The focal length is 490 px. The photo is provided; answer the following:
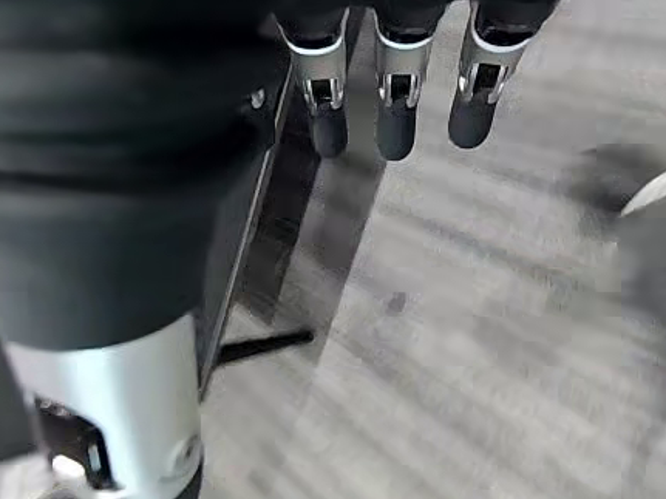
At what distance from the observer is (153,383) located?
70mm

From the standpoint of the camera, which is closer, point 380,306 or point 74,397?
point 74,397

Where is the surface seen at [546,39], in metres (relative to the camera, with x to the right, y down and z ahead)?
(0.260, -0.256, 0.595)

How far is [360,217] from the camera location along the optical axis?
82.6cm

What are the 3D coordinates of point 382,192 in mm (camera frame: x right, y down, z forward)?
(80, -92, 788)

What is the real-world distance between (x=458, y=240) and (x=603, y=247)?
0.192 metres

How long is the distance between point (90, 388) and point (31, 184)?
2.8cm

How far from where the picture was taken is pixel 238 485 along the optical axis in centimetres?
112.4

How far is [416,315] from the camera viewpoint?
0.752 m

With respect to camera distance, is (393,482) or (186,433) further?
(393,482)

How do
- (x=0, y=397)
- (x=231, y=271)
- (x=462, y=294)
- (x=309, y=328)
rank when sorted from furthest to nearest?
(x=309, y=328) → (x=462, y=294) → (x=231, y=271) → (x=0, y=397)

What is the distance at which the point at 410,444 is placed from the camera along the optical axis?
773 mm

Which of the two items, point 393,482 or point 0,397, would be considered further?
point 393,482

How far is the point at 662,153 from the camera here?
0.508 m

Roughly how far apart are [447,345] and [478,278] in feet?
0.377

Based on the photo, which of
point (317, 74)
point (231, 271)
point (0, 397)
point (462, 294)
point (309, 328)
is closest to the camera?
point (317, 74)

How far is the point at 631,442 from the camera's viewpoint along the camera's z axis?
54.2 centimetres

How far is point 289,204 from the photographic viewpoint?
3.142 ft

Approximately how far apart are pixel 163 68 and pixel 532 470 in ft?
2.353

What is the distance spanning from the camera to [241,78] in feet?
0.214

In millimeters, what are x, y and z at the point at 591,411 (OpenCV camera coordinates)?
(312, 197, 572)

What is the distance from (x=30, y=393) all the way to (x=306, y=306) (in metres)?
0.873
